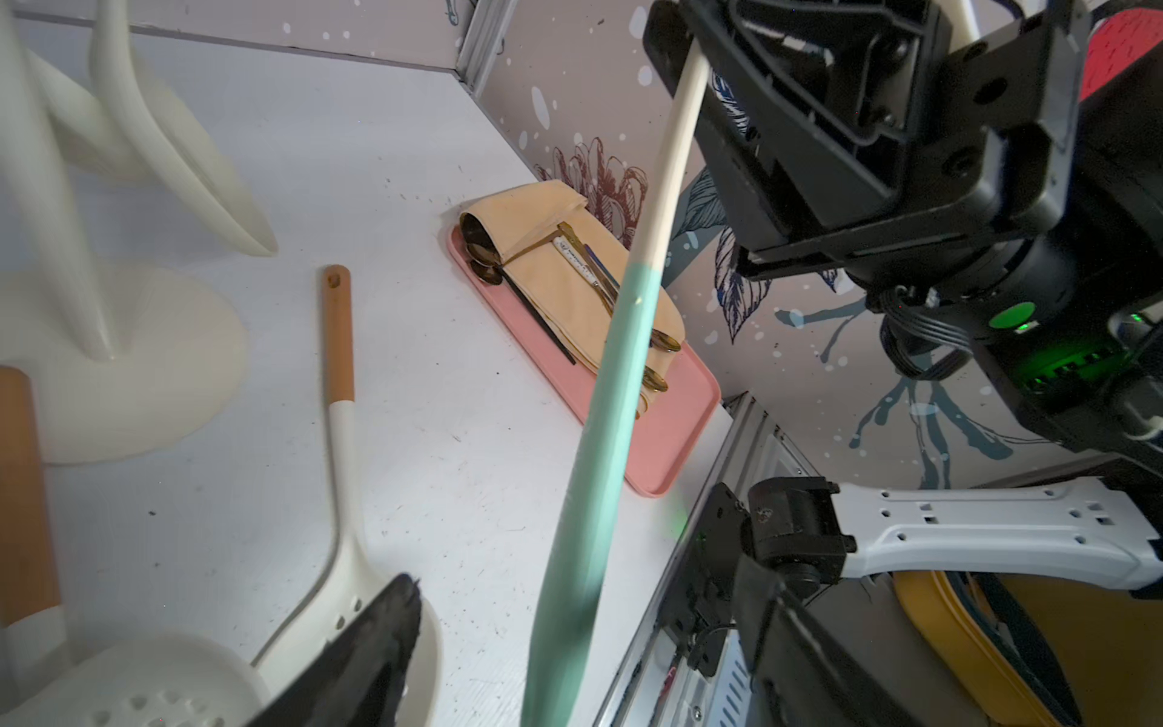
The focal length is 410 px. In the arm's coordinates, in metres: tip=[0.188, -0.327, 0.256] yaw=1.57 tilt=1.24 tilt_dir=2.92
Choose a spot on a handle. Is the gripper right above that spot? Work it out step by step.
Handle: at (337, 276)
Spot straight below the gripper: (361, 674)
Error right in the image ≈ -0.108 m
Error up in the image ≈ 0.258 m
Image right, in the arm's axes = (cos(yaw), sin(yaw)) = (cos(1.57), sin(1.57)) = (0.001, 1.000)
Image up, in the arm's axes = (-sin(yaw), cos(yaw)) = (-1.000, 0.001)
Move = error right * image right + error up * image up = -0.108 * (0.001, 1.000) + 0.258 * (-1.000, 0.001) = (-0.258, -0.108) m
Target = tip + move = (0.188, -0.327) + (-0.258, -0.108) = (-0.070, -0.435) m
Length of the move = sqrt((-0.258)^2 + (-0.108)^2) = 0.280 m
Lined up (within 0.02 m)? 0.280 >= 0.02, so no
